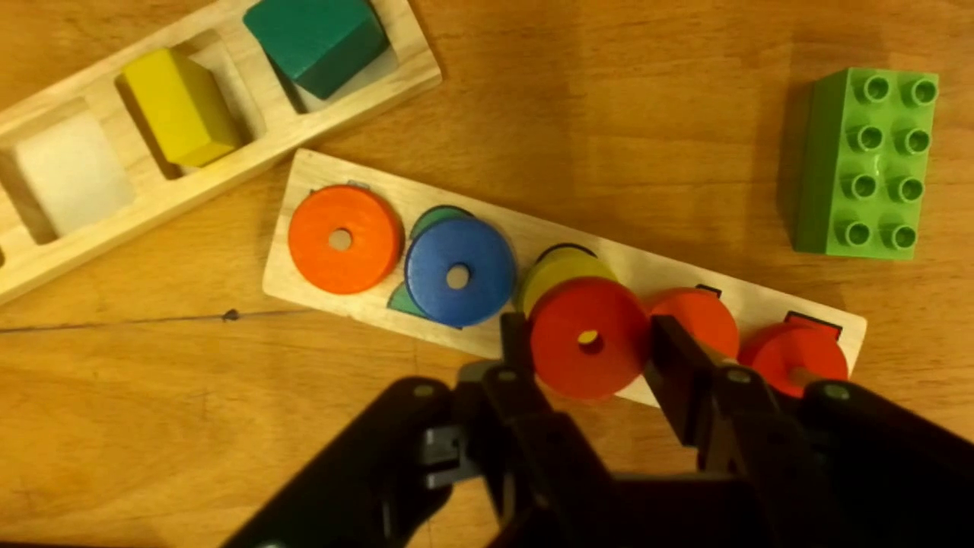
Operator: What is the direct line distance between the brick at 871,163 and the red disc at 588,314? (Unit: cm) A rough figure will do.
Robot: 12 centimeters
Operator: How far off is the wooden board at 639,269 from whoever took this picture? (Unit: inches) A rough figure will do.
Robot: 8 inches
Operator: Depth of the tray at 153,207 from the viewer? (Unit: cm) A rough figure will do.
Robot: 19 centimeters
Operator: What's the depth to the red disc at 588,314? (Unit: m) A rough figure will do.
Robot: 0.16 meters
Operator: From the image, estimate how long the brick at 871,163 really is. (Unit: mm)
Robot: 63 millimeters
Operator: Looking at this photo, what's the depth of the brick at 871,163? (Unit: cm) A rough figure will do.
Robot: 19 centimeters
